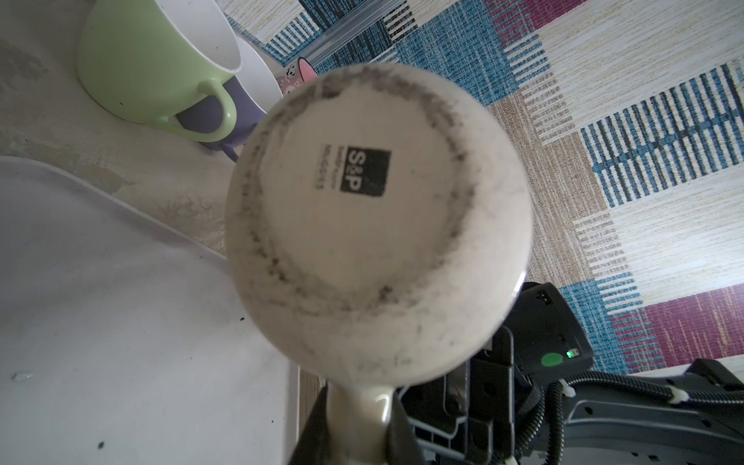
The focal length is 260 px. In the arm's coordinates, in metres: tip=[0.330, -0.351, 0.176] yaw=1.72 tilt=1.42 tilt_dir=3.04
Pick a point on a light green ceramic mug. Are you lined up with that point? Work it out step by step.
Light green ceramic mug: at (159, 52)
Going straight down, the gripper lands at: (116, 433)
Gap right in the image ≈ -0.121 m (as if seen from straight overhead; perspective puts the point's pixel right of the landing spot)
Gap up in the image ≈ 0.175 m
Image right, in the arm's axes = (cos(yaw), sin(yaw)) = (cos(1.72), sin(1.72)) = (-0.149, 0.989)
Image up, in the arm's axes = (-sin(yaw), cos(yaw)) = (-0.989, -0.149)
Move = gap right · image right + gap up · image up = -0.121 · (-0.149, 0.989) + 0.175 · (-0.989, -0.149) = (-0.155, -0.146) m
Target = tip + move = (0.330, -0.351) + (-0.155, -0.146) = (0.175, -0.497) m
Distance to move = √((-0.155)² + (-0.146)²) = 0.213 m
Lined up (within 0.02 m)? 0.213 ≥ 0.02, so no
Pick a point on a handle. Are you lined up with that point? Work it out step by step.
Handle: at (210, 86)
Going straight down, the gripper lands at: (116, 433)
Gap right in the image ≈ -0.089 m (as if seen from straight overhead; perspective puts the point's pixel right of the landing spot)
Gap up in the image ≈ 0.184 m
Image right, in the arm's axes = (cos(yaw), sin(yaw)) = (cos(1.72), sin(1.72)) = (-0.149, 0.989)
Image up, in the arm's axes = (-sin(yaw), cos(yaw)) = (-0.989, -0.149)
Move = gap right · image right + gap up · image up = -0.089 · (-0.149, 0.989) + 0.184 · (-0.989, -0.149) = (-0.169, -0.115) m
Target = tip + move = (0.330, -0.351) + (-0.169, -0.115) = (0.161, -0.466) m
Distance to move = √((-0.169)² + (-0.115)²) = 0.204 m
Lined up (within 0.02 m)? 0.204 ≥ 0.02, so no
